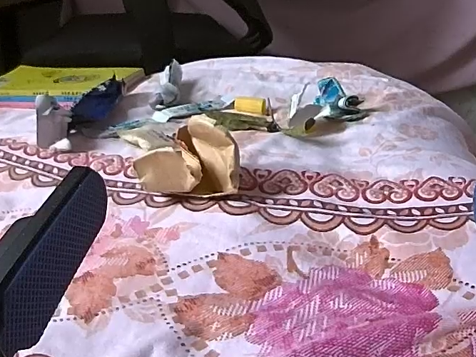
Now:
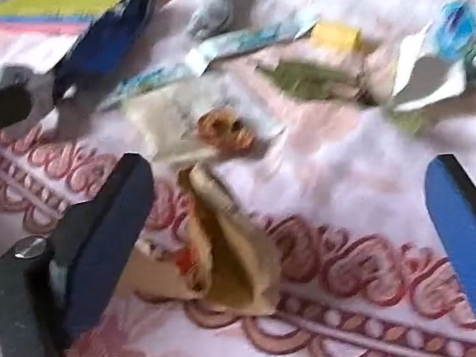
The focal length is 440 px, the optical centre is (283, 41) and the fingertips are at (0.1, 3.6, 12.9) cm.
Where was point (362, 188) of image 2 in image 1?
[275, 157]
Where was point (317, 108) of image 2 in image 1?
[242, 132]
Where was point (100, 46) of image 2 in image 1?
[92, 107]
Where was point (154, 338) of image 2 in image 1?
[166, 220]
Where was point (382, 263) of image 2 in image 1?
[292, 179]
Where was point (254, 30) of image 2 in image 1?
[195, 104]
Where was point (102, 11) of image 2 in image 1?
[87, 90]
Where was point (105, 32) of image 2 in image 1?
[93, 100]
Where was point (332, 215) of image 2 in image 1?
[259, 165]
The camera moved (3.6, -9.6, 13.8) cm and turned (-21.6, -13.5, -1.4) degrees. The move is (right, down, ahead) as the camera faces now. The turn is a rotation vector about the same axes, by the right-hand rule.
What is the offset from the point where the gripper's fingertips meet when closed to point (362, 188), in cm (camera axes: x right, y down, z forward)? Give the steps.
Match in image 1: (275, 157)
Lens distortion: small
Corrected for the turn = (275, 157) rotated by (21.6, 13.5, 1.4) degrees = (379, -11)
Disparity in y = -11 − 188 = -199 px
Pixels from centre = -11 − 41 = -52 px
Depth = (focal length × move down − pixels from centre × move ahead) ÷ disparity = (440 × (-9.6) − (-52) × 13.8) ÷ (-199) = (-4224 − (-717.6)) ÷ (-199) = -3506.4 ÷ (-199) = 17.6 cm
Right of the camera ≈ 3.4 cm
Down from the camera ≈ 6.2 cm
Offset = (right, down, depth) − fingertips = (3.4, 6.2, 17.6) − (0.1, 3.6, 12.9) = (3.3, 2.6, 4.7) cm
Would the fingertips close on that exact spot? no
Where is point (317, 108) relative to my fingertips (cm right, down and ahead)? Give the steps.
Match in image 1: (242, 132)
Lens distortion: small
Corrected for the turn = (242, 132) rotated by (21.6, 13.5, 1.4) degrees = (347, -36)
Disparity in y = -36 − 108 = -144 px
Pixels from centre = -36 − 41 = -77 px
Depth = (focal length × move down − pixels from centre × move ahead) ÷ disparity = (440 × (-9.6) − (-77) × 13.8) ÷ (-144) = (-4224 − (-1062.6)) ÷ (-144) = -3161.4 ÷ (-144) = 22.0 cm
Right of the camera = (x − centre x) × depth ÷ focal length = (317 − 283) × 22.0 ÷ 440 = 1.7 cm
Down from the camera = (y − centre y) × depth ÷ focal length = (108 − 41) × 22.0 ÷ 440 = 3.4 cm
Offset = (right, down, depth) − fingertips = (1.7, 3.4, 22.0) − (0.1, 3.6, 12.9) = (1.6, -0.2, 9.1) cm
Would the fingertips close on that exact spot? no
